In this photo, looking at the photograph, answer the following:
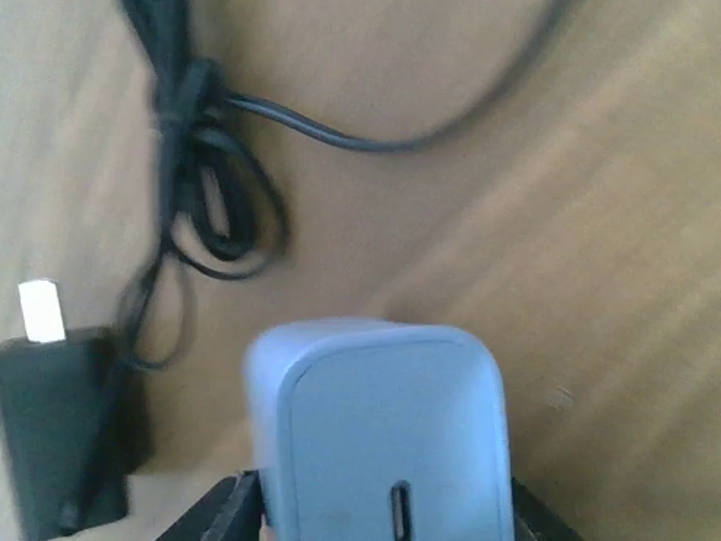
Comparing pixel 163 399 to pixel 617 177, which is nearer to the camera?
pixel 617 177

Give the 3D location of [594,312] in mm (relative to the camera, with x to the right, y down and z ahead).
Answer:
(34, 6, 83)

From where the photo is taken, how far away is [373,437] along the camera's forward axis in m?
0.068

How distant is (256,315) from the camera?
12.9cm

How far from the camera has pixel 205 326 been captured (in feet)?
0.462

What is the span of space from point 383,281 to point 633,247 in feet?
0.142

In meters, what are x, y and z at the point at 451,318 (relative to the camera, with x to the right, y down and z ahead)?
(0.016, 0.008, 0.098)

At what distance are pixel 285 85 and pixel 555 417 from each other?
7.9 cm

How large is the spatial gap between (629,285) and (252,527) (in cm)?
6.5

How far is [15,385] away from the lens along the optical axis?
136 millimetres

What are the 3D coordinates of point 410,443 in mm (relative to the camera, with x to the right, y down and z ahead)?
(6, 21, 68)

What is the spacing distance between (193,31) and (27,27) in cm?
8.2

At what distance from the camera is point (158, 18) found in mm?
118

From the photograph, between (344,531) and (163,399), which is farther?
(163,399)

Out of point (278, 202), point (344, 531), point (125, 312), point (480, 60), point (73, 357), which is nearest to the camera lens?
point (344, 531)

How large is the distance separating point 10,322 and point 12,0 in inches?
4.37

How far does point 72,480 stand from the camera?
137 mm

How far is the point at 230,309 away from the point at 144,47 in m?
0.058

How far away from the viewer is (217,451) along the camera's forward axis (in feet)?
0.475

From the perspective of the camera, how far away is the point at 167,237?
0.404ft

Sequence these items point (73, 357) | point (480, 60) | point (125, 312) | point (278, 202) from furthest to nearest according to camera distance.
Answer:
point (125, 312) → point (73, 357) → point (278, 202) → point (480, 60)

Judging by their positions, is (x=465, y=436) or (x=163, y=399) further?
(x=163, y=399)

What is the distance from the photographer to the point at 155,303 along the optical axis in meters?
0.152
